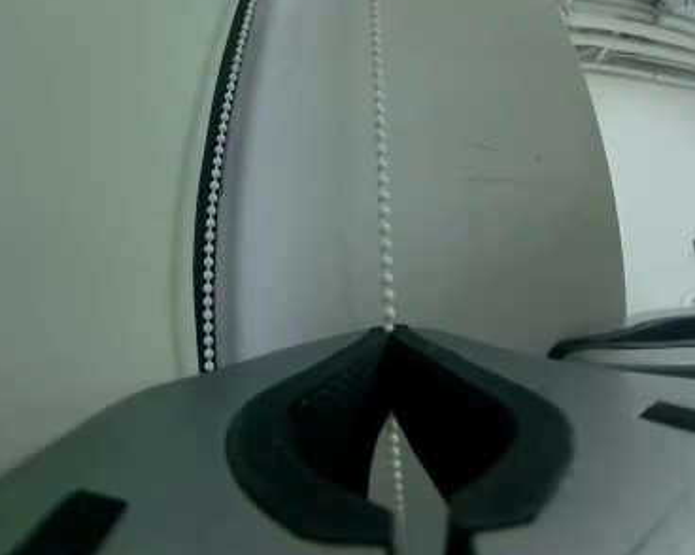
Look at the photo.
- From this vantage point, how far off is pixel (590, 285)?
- 4.8 in
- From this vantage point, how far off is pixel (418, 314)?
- 5.6 in
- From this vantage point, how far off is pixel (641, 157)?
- 49.4 in
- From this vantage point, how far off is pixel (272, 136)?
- 5.9 in
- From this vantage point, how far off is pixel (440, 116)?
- 5.1 in
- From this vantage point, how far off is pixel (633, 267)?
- 52.6 in
